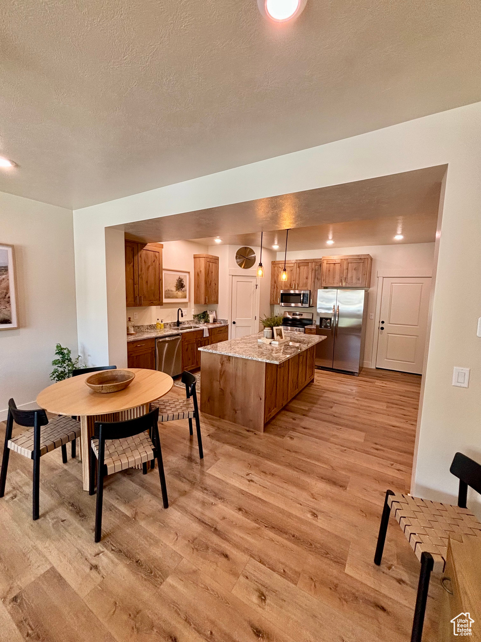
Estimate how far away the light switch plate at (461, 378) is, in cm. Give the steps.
Opposite edges: (462, 367), (459, 387)
Physical size ≈ 12.5 cm
Apparent size = √((462 - 459)² + (387 - 367)²) = 20 px
Focal length ≈ 250 px
Depth = focal length × physical size / apparent size = 250 × 12.5 / 20 = 156.2 cm
